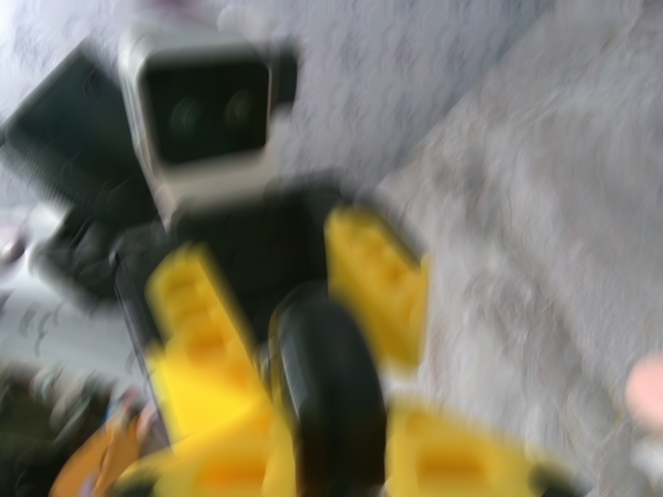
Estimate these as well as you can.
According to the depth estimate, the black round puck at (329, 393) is 7.9 cm from the camera.
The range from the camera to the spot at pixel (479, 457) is 6.8 cm.
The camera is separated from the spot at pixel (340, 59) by 67.9 cm.
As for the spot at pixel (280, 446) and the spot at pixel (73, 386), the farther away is the spot at pixel (73, 386).
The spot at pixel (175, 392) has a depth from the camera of 10.8 cm.
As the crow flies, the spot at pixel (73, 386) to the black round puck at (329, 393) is 148.0 cm.
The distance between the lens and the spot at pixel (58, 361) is 43.3 cm.
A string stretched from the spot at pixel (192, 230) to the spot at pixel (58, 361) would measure 37.0 cm.
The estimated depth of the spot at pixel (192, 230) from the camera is 15.8 cm.
